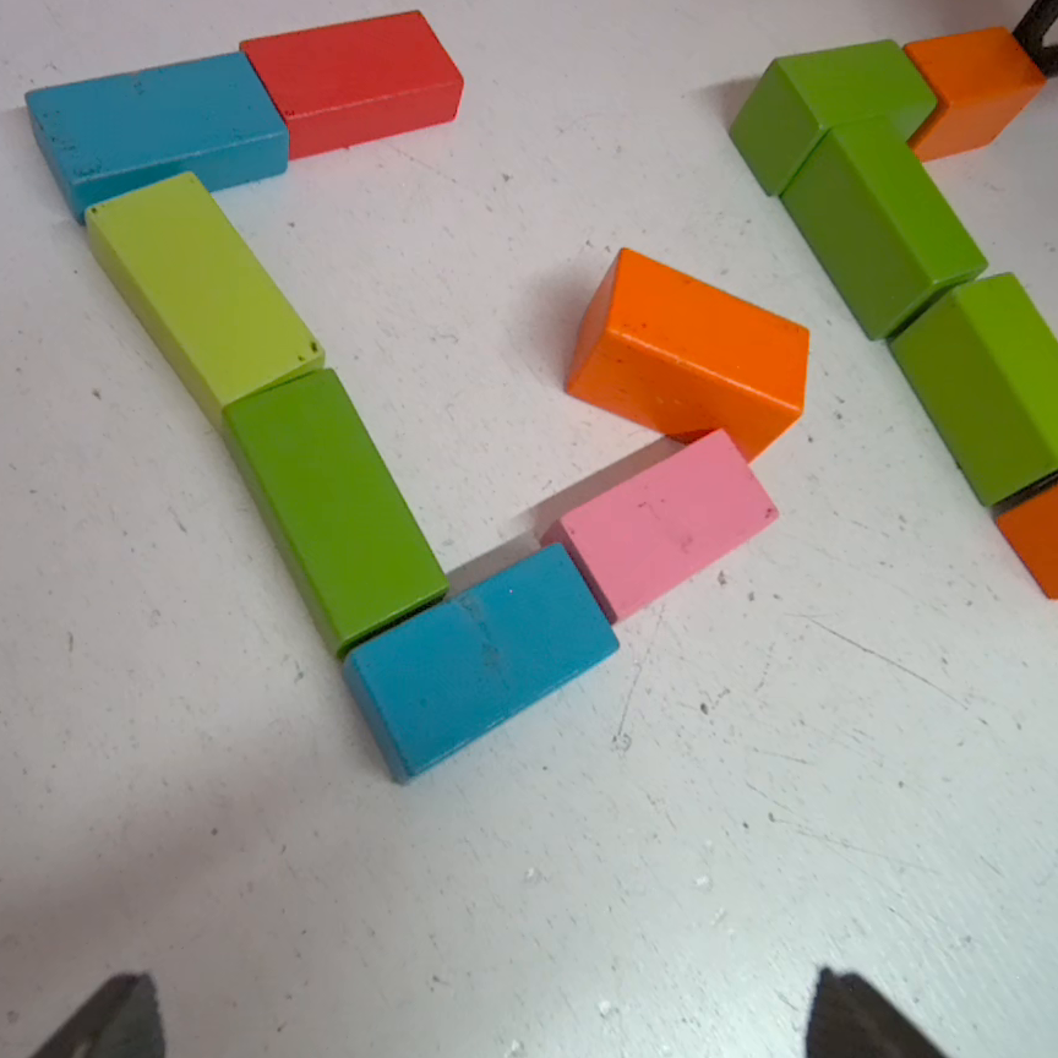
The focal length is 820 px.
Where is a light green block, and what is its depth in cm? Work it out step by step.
Pixel: (1016, 414)
Edge pixels: (945, 295), (1053, 473)
Span in pixels = √((1053 - 945)² + (473 - 295)²) = 208 px
Real span ≈ 6.0 cm
Depth = focal length · real span / span in pixels = 820 · 6.0 / 208 = 23.7 cm
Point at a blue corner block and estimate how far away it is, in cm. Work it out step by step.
Pixel: (445, 675)
Edge pixels: (368, 721), (592, 595)
Span in pixels = √((592 - 368)² + (721 - 595)²) = 257 px
Real span ≈ 6.0 cm
Depth = focal length · real span / span in pixels = 820 · 6.0 / 257 = 19.1 cm
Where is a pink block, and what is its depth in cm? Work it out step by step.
Pixel: (674, 517)
Edge pixels: (630, 478), (690, 577)
Span in pixels = √((690 - 630)² + (577 - 478)²) = 116 px
Real span ≈ 2.8 cm
Depth = focal length · real span / span in pixels = 820 · 2.8 / 116 = 19.8 cm
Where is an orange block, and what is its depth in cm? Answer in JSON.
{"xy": [682, 359], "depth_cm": 21.7}
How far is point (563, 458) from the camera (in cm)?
23.0
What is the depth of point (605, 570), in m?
0.204
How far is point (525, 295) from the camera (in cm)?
24.7
